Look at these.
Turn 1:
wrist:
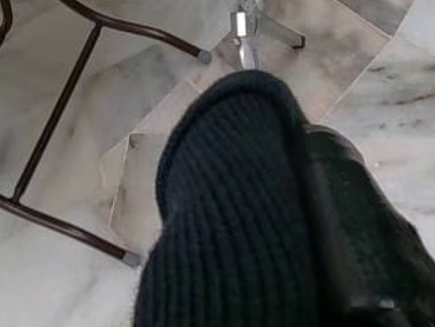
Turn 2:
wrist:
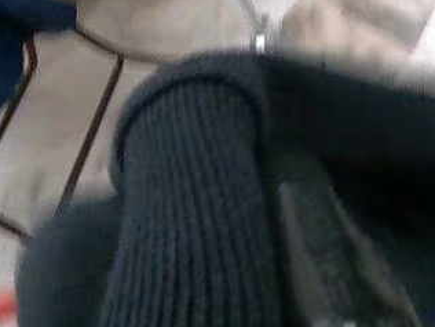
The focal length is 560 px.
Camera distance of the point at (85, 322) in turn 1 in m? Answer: 0.909 metres
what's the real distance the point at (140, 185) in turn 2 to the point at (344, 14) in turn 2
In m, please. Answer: 1.129 metres
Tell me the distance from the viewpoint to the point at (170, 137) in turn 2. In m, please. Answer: 0.069 metres
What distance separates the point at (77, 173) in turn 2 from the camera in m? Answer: 0.979 metres
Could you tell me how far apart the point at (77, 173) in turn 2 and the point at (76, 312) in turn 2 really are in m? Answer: 0.944 metres
